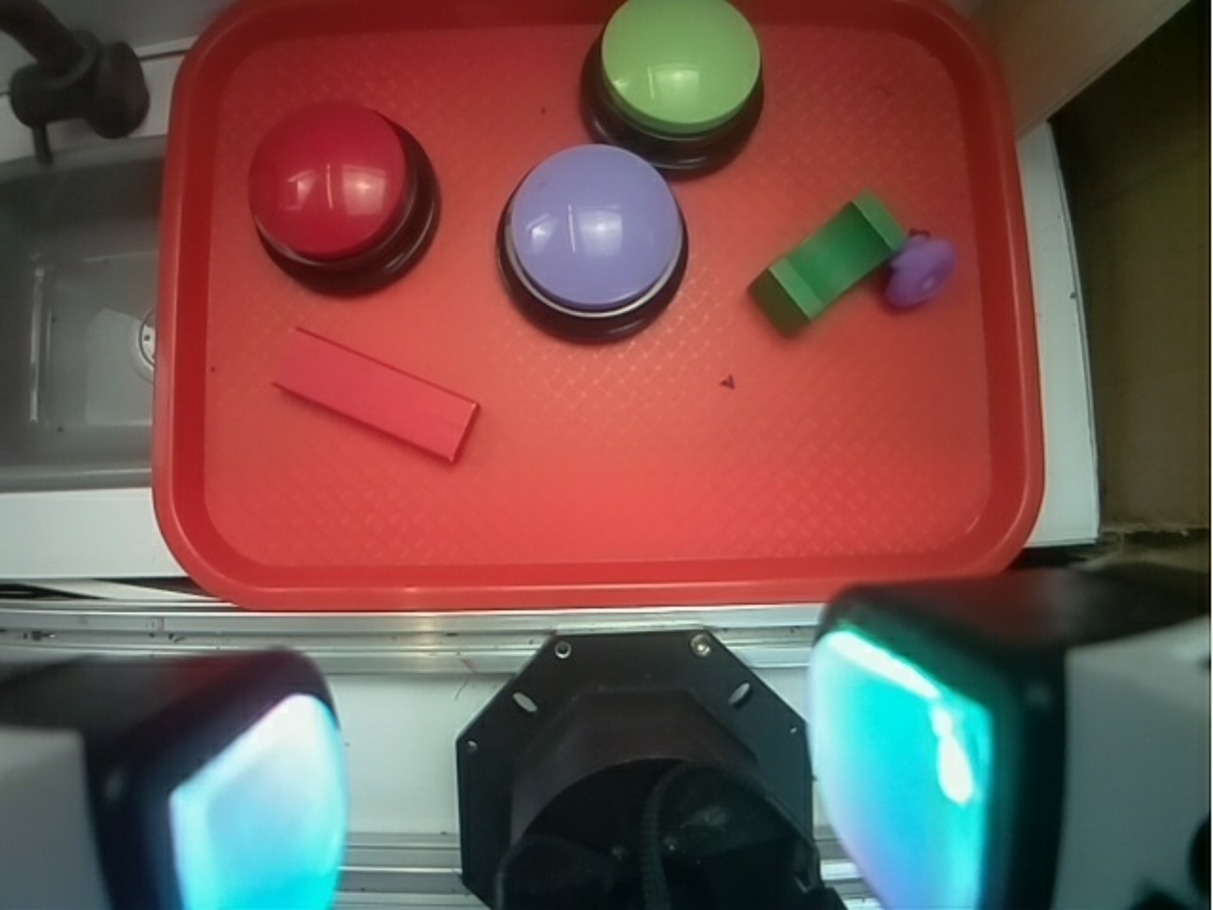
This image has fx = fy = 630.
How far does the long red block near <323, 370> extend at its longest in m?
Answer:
Roughly 0.090 m
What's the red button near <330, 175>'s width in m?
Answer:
Roughly 0.071 m
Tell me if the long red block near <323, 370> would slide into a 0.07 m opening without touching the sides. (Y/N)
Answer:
Y
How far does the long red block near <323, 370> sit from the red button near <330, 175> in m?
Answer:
Roughly 0.084 m
